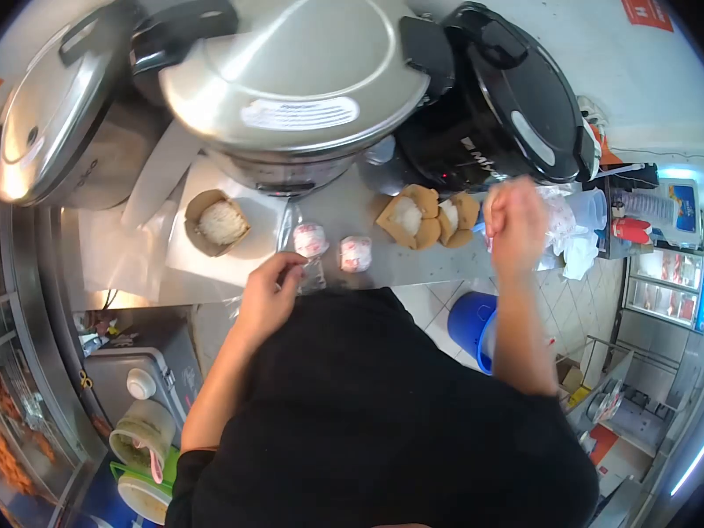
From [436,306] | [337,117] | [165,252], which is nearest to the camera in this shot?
[337,117]

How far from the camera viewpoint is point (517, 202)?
223 millimetres

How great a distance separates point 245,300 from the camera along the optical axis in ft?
1.231

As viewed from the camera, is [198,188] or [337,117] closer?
[337,117]

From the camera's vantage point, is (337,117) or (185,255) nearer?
(337,117)

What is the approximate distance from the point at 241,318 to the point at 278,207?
0.312 metres

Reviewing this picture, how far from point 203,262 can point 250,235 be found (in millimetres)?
131

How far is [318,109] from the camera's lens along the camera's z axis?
0.847 ft

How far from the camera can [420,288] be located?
1554 millimetres

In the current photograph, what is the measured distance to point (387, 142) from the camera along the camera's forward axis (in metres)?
0.649

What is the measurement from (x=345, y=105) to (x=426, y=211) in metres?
0.423

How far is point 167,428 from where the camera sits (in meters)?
0.513

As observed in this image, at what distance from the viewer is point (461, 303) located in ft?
5.800

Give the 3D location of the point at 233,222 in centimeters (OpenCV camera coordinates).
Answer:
(-25.5, -9.3, 54.1)

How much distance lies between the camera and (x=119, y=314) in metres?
1.130

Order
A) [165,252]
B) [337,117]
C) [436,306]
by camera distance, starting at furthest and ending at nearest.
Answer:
[436,306], [165,252], [337,117]

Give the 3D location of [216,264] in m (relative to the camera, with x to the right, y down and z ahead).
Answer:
(-0.313, 0.000, 0.571)

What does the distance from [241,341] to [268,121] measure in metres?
0.288

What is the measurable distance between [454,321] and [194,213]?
1.786m

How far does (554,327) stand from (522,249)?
9.257 feet

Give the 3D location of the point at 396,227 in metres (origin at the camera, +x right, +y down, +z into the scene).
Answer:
(0.107, -0.088, 0.646)

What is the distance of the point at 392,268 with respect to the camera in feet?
2.336
